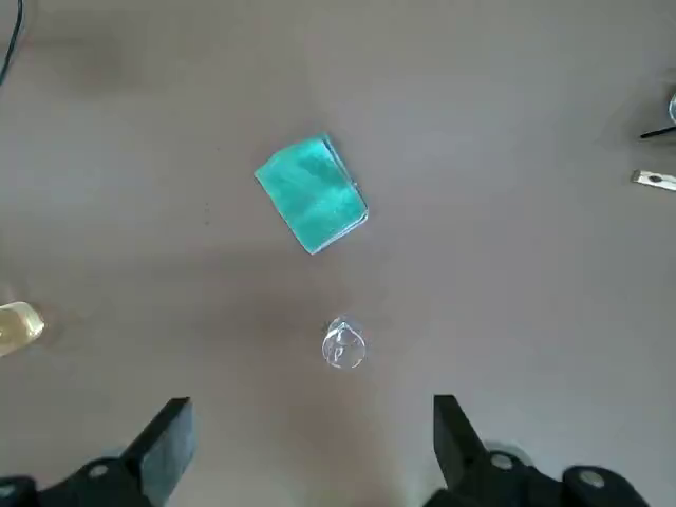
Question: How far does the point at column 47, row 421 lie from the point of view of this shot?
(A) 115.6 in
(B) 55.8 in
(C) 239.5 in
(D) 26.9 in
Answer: (D)

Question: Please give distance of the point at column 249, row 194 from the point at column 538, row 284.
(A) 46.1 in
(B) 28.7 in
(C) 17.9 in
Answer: (C)

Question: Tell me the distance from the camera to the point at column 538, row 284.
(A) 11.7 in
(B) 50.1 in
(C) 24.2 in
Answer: (C)

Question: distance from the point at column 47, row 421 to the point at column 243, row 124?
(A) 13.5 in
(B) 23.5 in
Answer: (B)

